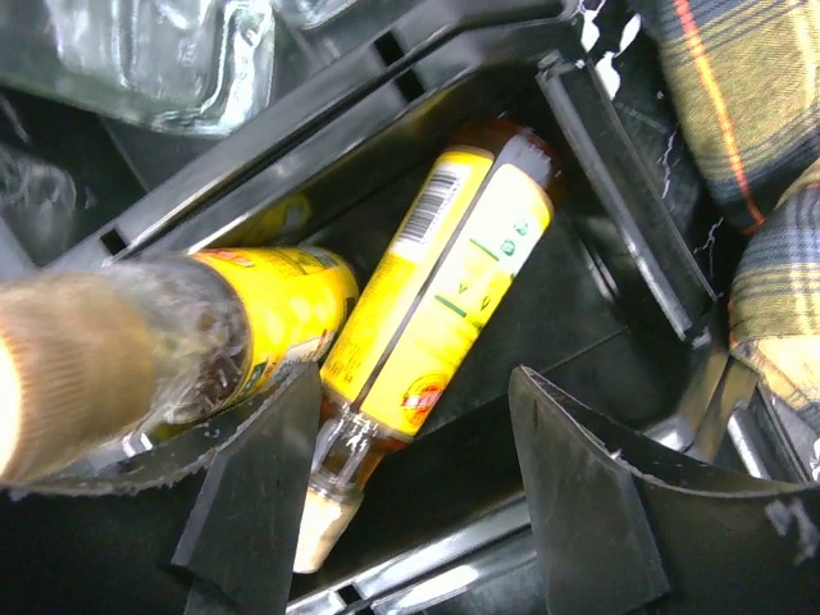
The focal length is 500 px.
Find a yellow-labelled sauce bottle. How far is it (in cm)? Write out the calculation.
Pixel: (479, 214)
Edges: (352, 314), (451, 376)
Apparent size = √((451 − 352)² + (376 − 314)²) = 117 px
Actual size ≈ 3.7 cm
Distance from the camera = focal length × actual size ÷ apparent size = 500 × 3.7 ÷ 117 = 15.8 cm
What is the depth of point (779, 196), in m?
0.171
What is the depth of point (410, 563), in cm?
14.3
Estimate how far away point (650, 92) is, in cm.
18.5
